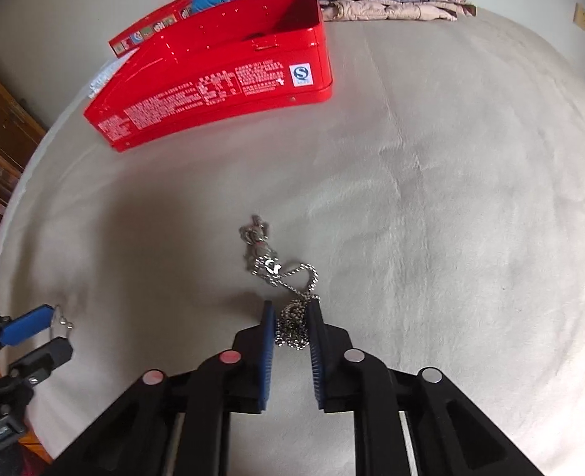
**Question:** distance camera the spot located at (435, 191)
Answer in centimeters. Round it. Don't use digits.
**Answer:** Fourteen centimetres.

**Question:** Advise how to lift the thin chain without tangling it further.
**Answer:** Grip it lightly and lift slowly.

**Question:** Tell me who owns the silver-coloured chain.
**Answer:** The photo can't show who owns it.

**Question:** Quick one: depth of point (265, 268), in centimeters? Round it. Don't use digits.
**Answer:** Fourteen centimetres.

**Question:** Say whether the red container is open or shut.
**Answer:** The red container is open.

